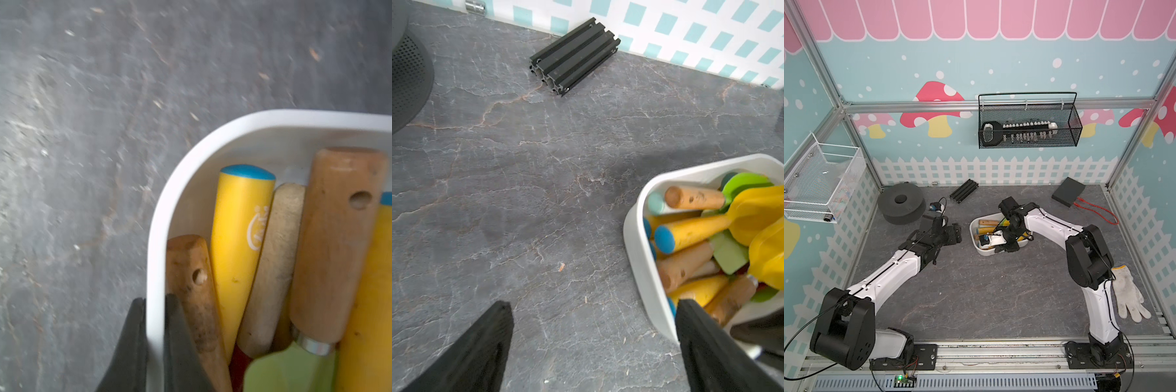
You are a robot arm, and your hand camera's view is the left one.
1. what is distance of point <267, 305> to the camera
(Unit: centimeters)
12.9 centimeters
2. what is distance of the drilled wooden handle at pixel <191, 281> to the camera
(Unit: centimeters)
10.5 centimeters
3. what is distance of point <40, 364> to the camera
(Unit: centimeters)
12.0 centimeters
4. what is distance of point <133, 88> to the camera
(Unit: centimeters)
13.5 centimeters
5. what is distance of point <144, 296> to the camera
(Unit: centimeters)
13.7 centimeters
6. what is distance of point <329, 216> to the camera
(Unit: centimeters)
11.0 centimeters
